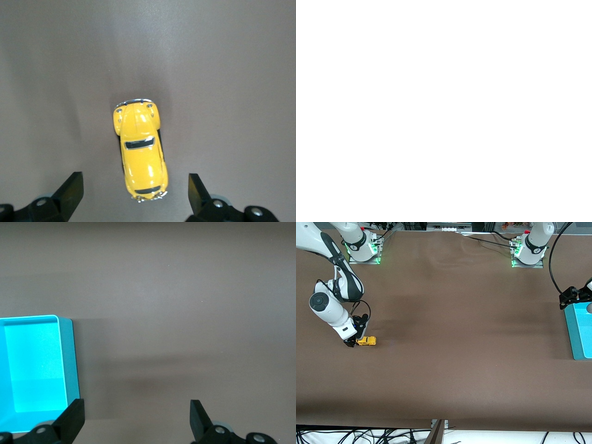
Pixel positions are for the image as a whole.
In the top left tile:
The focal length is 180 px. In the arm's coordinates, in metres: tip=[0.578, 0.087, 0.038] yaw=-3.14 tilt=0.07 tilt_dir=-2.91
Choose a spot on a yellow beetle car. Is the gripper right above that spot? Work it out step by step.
Yellow beetle car: at (139, 151)
Spot straight below the gripper: (137, 171)
Offset right in the picture ~ 0.003 m
Offset up in the picture ~ 0.020 m
Picture right, in the arm's axes = (cos(yaw), sin(yaw)) = (cos(-3.14), sin(-3.14)) = (-1.000, -0.002)
Picture up, in the arm's axes = (-sin(yaw), cos(yaw)) = (0.002, -1.000)
Move = offset right * picture right + offset up * picture up = 0.003 * (-1.000, -0.002) + 0.020 * (0.002, -1.000) = (-0.003, -0.020) m
Goal = tip + move = (0.578, 0.087) + (-0.003, -0.020) = (0.575, 0.067) m
Length of the move = sqrt((-0.003)**2 + (-0.020)**2) = 0.02022 m
Lined up (within 0.02 m)? 0.02022 >= 0.02, so no
